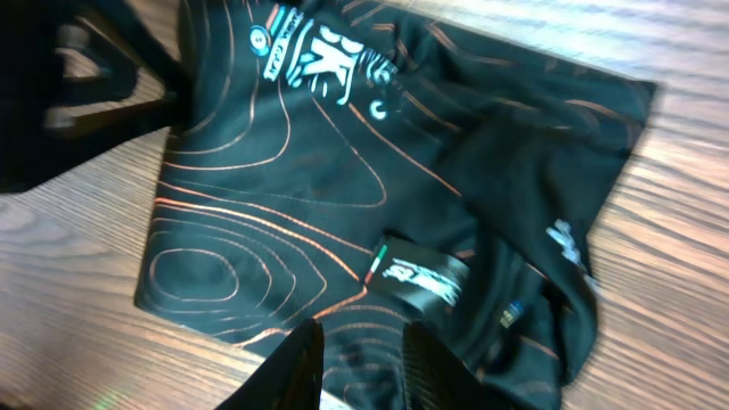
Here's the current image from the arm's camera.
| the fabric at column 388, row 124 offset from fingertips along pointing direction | 9.7 cm |
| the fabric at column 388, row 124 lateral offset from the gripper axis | Right: 1.2 cm |
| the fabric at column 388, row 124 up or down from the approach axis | Up |
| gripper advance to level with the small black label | 7.6 cm |
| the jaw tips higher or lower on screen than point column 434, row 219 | Lower |
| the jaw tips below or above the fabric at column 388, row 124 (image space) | Below |
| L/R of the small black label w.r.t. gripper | Right |
